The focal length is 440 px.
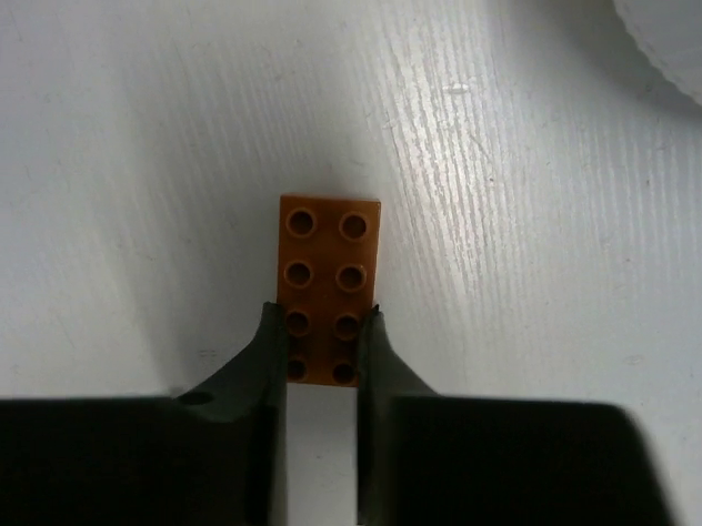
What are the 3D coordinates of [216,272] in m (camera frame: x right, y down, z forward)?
(-0.046, 0.003, 0.149)

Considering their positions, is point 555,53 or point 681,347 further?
point 681,347

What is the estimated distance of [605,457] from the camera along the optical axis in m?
0.03

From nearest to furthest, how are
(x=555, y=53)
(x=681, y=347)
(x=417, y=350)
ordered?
(x=417, y=350)
(x=555, y=53)
(x=681, y=347)

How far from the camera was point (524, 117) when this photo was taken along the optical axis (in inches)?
5.36

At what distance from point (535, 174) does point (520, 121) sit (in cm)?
1.8

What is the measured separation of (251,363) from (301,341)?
0.04m

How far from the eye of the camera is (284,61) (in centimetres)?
13.4

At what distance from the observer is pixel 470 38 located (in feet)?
0.43

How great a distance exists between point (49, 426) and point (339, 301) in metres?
0.10

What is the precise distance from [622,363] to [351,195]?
0.11 meters

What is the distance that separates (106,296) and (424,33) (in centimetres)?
13.7

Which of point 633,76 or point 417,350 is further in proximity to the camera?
point 633,76

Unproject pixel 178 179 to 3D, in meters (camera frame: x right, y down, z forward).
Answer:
(-0.057, -0.027, 0.143)

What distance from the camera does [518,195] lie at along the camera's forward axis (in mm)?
142

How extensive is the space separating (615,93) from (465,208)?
5.7cm

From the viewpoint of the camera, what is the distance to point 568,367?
0.509ft

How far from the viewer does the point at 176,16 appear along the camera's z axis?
0.431 feet

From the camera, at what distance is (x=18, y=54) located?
135 mm

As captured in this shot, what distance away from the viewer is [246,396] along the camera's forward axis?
0.292 ft

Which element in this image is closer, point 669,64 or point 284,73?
point 669,64

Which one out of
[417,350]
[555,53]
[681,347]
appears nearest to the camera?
[417,350]

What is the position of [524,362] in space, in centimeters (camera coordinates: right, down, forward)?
(6.2, 3.6, 15.5)
